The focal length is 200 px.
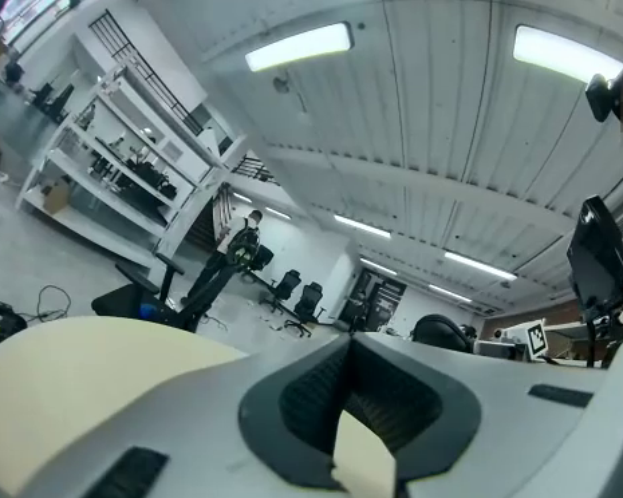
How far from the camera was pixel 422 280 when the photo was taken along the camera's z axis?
23.385 ft

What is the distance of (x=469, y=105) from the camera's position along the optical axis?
60.65 inches

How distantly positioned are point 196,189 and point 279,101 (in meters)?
2.42

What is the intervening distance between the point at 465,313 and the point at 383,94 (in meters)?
8.99

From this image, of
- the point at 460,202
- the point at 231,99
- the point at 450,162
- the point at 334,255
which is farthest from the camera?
the point at 334,255

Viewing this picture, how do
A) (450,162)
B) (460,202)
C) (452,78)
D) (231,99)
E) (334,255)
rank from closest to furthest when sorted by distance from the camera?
1. (452,78)
2. (450,162)
3. (460,202)
4. (231,99)
5. (334,255)

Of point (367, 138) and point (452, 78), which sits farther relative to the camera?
point (367, 138)

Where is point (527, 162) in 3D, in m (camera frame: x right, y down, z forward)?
(2.704, -1.085, 1.566)

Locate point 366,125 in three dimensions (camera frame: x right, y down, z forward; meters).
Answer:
(0.824, -1.984, 2.811)

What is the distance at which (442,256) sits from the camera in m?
5.25

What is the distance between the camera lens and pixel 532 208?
197.2 cm

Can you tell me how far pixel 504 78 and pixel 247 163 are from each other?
34.060 ft

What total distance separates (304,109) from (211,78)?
7.855 ft

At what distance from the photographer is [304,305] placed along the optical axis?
6815 mm

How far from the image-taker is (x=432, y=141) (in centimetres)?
234.5

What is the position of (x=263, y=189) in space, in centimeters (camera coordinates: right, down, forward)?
(-204.0, -244.3, 825.1)

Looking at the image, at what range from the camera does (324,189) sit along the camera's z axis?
5.74 meters

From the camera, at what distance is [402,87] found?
74.39 inches

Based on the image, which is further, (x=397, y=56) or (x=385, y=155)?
(x=385, y=155)

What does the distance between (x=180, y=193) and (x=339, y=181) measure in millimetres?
6914

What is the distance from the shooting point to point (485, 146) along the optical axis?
183.9 cm

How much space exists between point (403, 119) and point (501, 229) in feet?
9.44

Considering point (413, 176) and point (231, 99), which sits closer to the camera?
point (413, 176)
